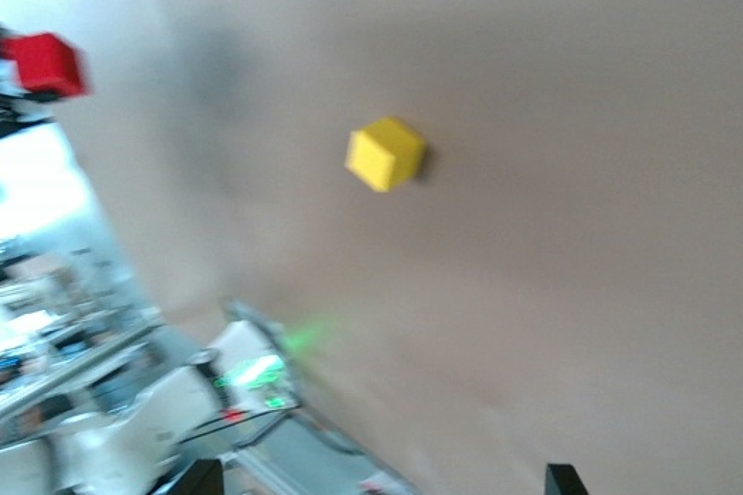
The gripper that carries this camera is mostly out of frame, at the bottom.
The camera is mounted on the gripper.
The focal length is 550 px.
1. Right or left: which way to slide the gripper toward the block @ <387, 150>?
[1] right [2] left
2
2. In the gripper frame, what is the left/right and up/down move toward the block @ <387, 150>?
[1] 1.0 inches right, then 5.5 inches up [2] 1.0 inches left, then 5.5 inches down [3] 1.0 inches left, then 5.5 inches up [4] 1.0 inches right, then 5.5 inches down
3
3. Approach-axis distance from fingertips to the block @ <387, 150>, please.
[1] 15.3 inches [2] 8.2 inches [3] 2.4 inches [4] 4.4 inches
1
